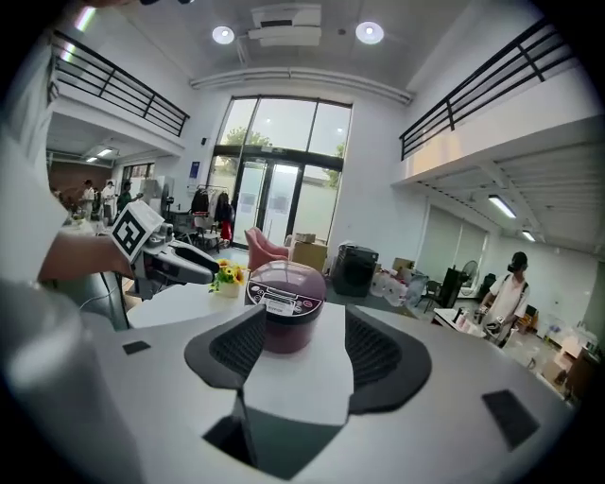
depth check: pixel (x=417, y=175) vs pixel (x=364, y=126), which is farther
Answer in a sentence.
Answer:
The more distant is pixel (x=364, y=126).
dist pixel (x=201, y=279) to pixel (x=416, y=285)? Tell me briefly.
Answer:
About 3.90 meters, straight-line.
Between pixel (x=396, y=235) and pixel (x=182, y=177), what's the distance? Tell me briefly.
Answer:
Roughly 5.87 meters in a straight line.
